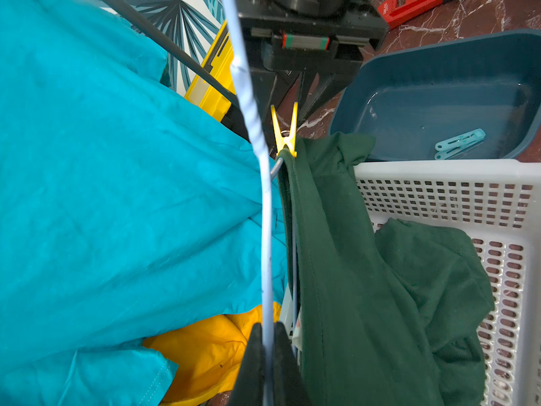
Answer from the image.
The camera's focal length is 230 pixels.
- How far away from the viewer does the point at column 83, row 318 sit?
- Close to 23.5 cm.
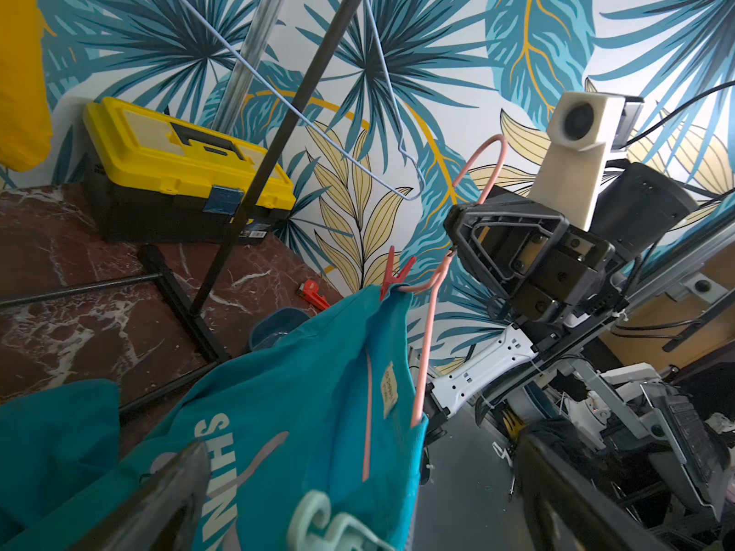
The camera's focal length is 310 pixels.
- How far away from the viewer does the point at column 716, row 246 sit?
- Close to 62.7 cm.
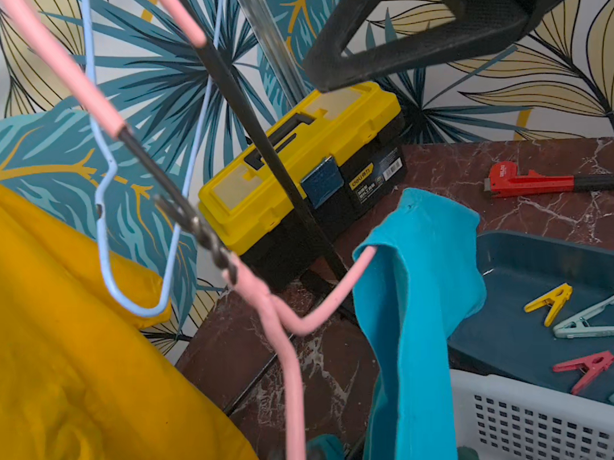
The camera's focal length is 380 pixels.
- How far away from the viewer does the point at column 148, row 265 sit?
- Close to 66.3 cm.
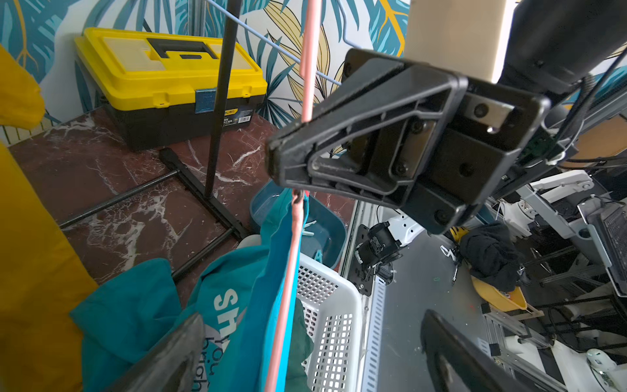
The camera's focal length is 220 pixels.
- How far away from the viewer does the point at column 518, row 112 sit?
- Close to 9.3 cm.
